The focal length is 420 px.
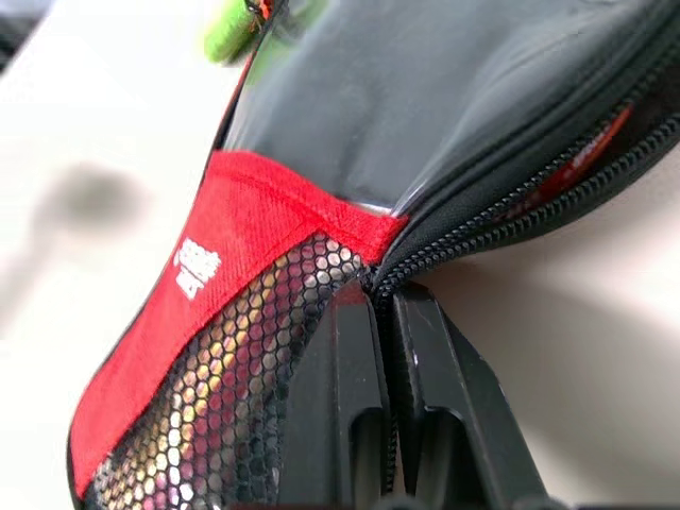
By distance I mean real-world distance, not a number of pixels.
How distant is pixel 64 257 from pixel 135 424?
7.37 inches

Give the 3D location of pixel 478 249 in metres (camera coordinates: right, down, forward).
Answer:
(0.029, -0.001, 0.085)

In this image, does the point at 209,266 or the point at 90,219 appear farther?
the point at 90,219

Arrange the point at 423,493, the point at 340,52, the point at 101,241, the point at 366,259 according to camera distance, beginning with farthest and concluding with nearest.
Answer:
the point at 101,241, the point at 340,52, the point at 366,259, the point at 423,493

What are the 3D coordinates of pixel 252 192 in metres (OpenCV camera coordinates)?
(-0.024, -0.018, 0.121)

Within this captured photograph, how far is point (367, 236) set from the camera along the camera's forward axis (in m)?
0.095

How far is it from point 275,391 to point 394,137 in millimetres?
71

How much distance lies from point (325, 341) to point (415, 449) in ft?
0.073

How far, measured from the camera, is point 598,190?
3.17 inches

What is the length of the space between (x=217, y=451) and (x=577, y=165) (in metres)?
0.102

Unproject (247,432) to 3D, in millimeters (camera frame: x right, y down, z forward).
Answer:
(-21, 43, 100)

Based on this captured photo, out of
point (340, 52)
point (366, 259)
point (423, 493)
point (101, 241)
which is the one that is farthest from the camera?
point (101, 241)

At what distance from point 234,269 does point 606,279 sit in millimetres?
96

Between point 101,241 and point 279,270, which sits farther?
point 101,241

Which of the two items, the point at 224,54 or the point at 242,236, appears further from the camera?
the point at 224,54

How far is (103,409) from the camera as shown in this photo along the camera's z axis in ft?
0.465

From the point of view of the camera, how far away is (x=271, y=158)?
5.12 inches

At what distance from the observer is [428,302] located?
0.080 m

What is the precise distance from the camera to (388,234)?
9.1 centimetres

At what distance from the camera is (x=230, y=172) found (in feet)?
0.428

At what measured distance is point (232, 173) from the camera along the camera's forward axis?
13.0 centimetres

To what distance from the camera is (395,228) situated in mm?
90

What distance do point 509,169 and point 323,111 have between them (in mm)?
69
